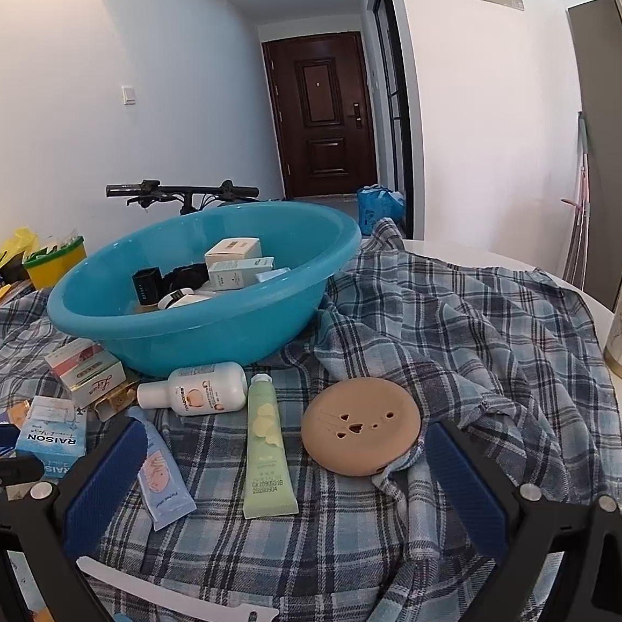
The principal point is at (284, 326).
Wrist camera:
**What is the position of the round tan disc in cm, measured from the camera along the axes x right, y down, z forward?**
(5.1, 6.4, 20.7)

**In the camera's frame, with x right, y down, z forward, what is the (x, y, z) position of the white bottle in cm?**
(-5.1, 4.7, 23.9)

